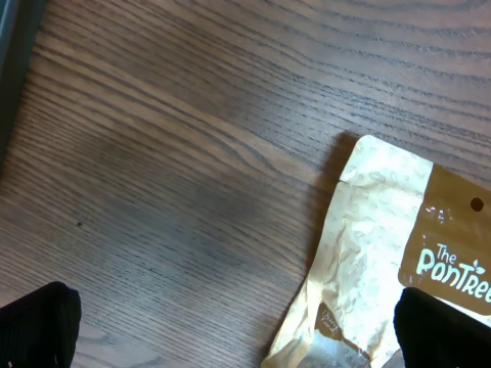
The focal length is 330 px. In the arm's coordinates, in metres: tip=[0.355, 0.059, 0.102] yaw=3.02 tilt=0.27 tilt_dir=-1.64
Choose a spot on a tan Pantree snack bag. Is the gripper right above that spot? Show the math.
Tan Pantree snack bag: at (423, 231)
Spot straight below the gripper: (235, 206)
Error right in the picture ~ 0.098 m
Error up in the picture ~ -0.004 m
Picture right, in the arm's axes = (cos(yaw), sin(yaw)) = (cos(3.02), sin(3.02)) = (-0.993, 0.121)
Picture up, in the arm's axes = (-sin(yaw), cos(yaw)) = (-0.121, -0.993)
Move = error right * picture right + error up * picture up = 0.098 * (-0.993, 0.121) + (-0.004) * (-0.121, -0.993) = (-0.097, 0.016) m
Goal = tip + move = (0.355, 0.059) + (-0.097, 0.016) = (0.258, 0.075) m
Length of the move = sqrt((-0.097)**2 + 0.016**2) = 0.098 m
Lined up (within 0.02 m)? 0.098 >= 0.02, so no
